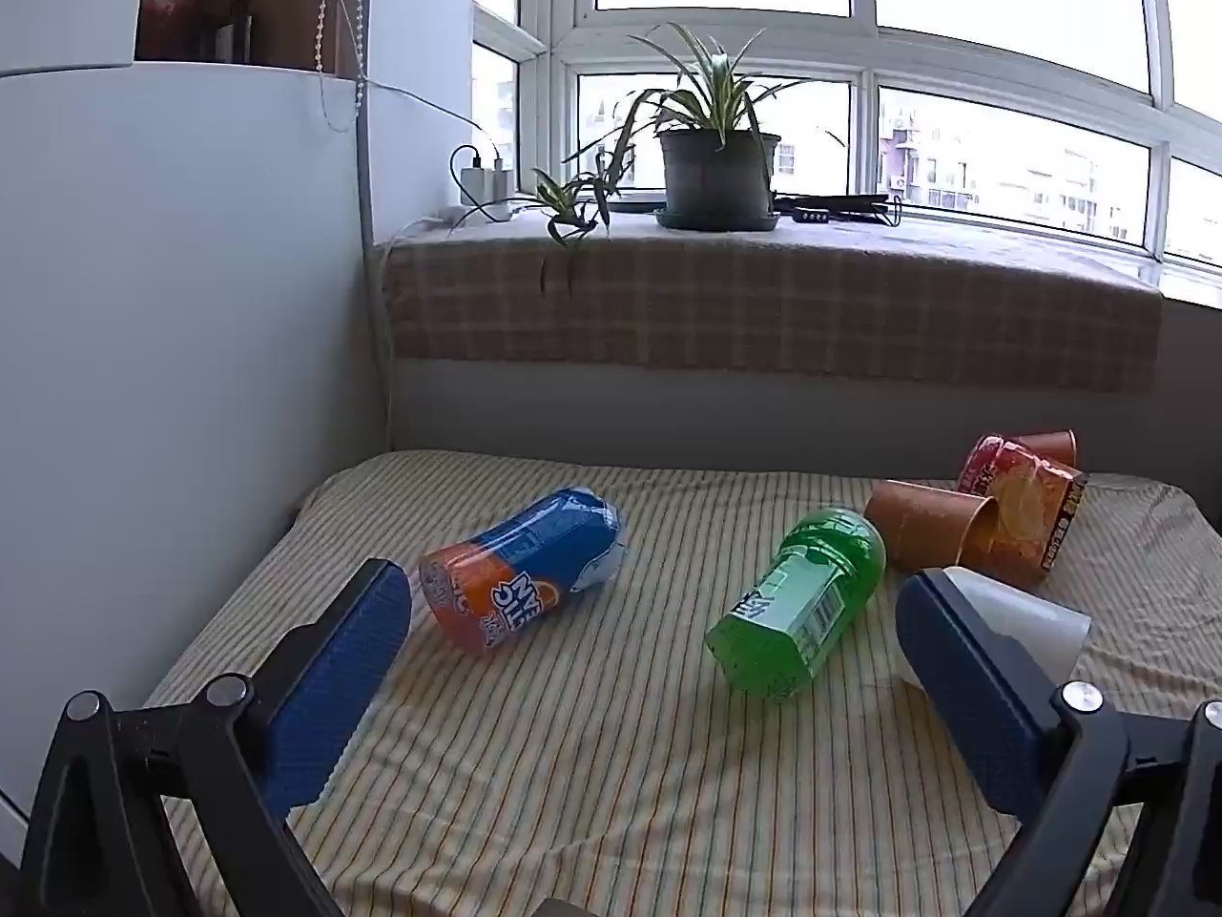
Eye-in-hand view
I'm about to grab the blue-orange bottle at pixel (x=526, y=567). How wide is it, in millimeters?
60 millimeters
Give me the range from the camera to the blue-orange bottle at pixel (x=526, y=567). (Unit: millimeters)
311 millimeters
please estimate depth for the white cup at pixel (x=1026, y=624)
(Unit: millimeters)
227 millimeters
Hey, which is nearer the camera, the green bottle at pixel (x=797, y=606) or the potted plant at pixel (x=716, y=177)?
the green bottle
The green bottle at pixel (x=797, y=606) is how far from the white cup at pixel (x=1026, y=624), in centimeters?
11.9 centimeters
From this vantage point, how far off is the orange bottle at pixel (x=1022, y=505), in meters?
0.346 meters
